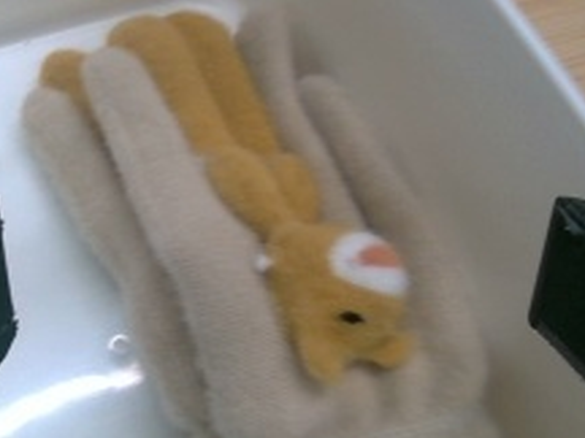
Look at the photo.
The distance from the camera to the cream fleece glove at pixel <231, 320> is 15.2cm.
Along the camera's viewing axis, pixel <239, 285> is 15.5cm out.
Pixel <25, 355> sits 17.5cm from the camera.
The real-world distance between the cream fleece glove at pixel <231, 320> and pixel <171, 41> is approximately 9.3cm.
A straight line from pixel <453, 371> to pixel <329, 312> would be 4.0cm long.
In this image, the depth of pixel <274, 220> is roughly 16.4cm.
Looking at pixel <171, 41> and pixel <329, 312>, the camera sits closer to pixel <329, 312>.
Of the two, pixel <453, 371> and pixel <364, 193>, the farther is pixel <364, 193>.
